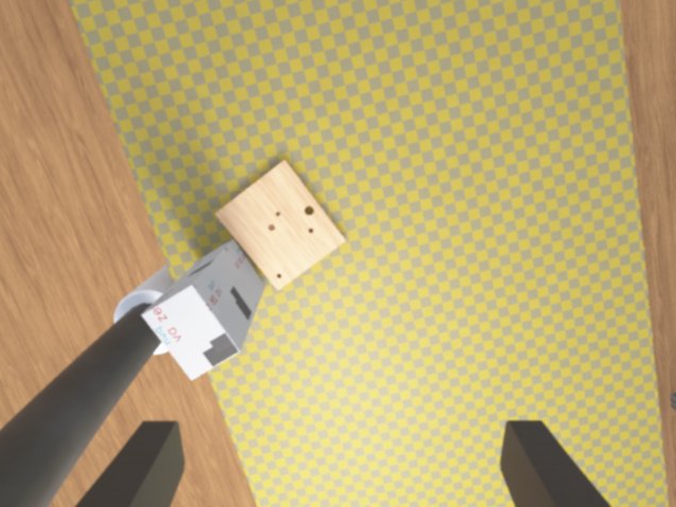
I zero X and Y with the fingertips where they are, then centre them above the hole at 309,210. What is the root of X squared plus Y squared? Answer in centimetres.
3 centimeters

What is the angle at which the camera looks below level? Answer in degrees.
76 degrees

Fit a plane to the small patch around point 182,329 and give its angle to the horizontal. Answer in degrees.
0 degrees

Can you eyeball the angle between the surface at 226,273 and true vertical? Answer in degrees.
0 degrees

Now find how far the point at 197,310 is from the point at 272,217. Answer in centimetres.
20 centimeters

